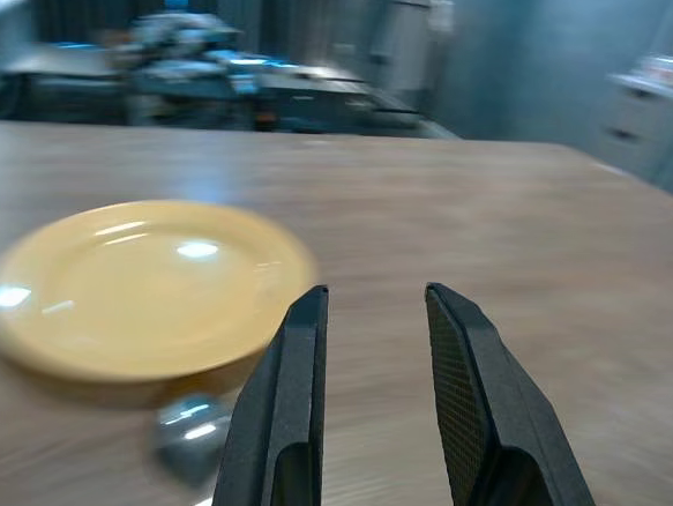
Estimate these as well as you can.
What's the distance from my viewpoint to the point at <187, 409>, in inches? A rough figure will do. -> It's 9 inches away.
Which is at a greater distance from the camera, the point at <86, 228> or the point at <143, 466>? -> the point at <86, 228>
What depth would a depth sensor at the camera report for the point at <488, 459>, in inches? A rough figure will do. -> Somewhere near 3 inches.
In terms of distance from the camera, does the point at <501, 478> exceed the point at <312, 310>? -> no
Say the depth of the point at <382, 232>. Use inches. A rough figure will do. -> Estimated at 17 inches.
How far is the point at <187, 409> located from the point at <86, 228>, in inches? A rough figure will do. -> They're about 7 inches apart.
how far between the point at <312, 310> and the point at <143, 466>
Use inches. A rough figure will do. -> That's roughly 7 inches.
